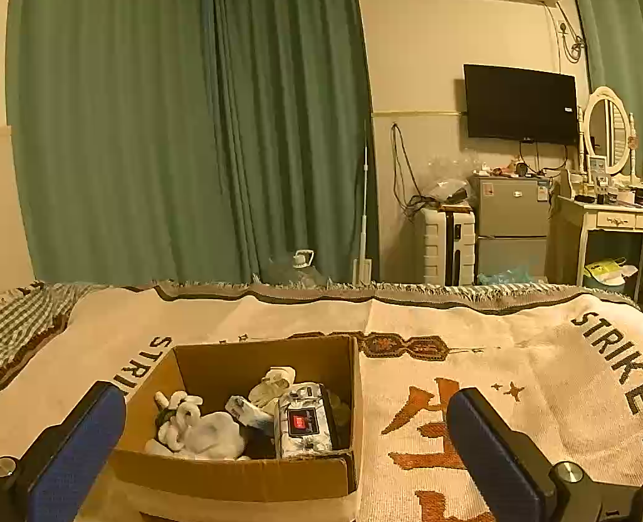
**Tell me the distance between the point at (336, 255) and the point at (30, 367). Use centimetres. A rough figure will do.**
About 206 centimetres, straight-line.

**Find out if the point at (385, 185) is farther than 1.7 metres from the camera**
Yep.

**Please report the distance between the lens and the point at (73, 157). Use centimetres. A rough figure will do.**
Roughly 110 centimetres from the viewpoint.

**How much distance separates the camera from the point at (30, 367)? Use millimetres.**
Looks like 453 millimetres.

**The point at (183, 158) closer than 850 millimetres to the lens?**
Nope.

